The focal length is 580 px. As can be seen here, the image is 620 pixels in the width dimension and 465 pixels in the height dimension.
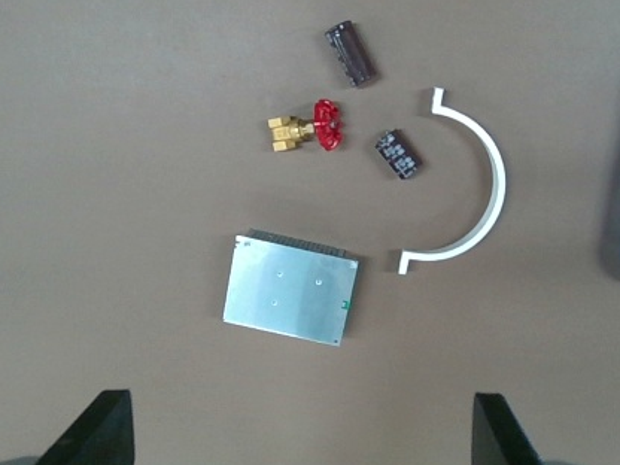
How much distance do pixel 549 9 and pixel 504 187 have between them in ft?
0.60

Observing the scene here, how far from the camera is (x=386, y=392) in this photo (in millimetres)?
674

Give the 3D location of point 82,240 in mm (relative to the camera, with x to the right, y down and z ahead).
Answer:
(-258, 9, 669)

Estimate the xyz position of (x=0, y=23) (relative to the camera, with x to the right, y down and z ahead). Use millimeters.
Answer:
(-330, -224, 620)

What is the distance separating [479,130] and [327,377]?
1.074 ft

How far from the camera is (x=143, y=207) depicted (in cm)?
65.3

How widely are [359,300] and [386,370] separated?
90mm

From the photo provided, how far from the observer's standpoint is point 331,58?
59.4 centimetres

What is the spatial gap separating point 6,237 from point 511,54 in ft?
1.95

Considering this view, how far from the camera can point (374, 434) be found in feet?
2.26

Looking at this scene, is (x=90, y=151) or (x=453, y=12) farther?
(x=90, y=151)

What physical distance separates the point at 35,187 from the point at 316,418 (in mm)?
417

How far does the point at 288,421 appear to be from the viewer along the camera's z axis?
2.281ft

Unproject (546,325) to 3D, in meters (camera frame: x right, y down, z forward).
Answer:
(0.264, 0.104, 0.636)

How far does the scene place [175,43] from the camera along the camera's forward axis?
1.991 feet

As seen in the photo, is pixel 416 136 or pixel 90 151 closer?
pixel 416 136

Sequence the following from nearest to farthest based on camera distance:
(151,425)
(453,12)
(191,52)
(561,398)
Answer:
(453,12)
(191,52)
(561,398)
(151,425)

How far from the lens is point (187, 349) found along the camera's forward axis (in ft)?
2.25

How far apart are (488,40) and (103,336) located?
54.2 centimetres

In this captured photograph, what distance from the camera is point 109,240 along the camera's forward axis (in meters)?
0.67

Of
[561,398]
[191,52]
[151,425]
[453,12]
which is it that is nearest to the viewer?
[453,12]

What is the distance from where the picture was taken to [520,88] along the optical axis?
580 mm

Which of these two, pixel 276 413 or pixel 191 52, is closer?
pixel 191 52
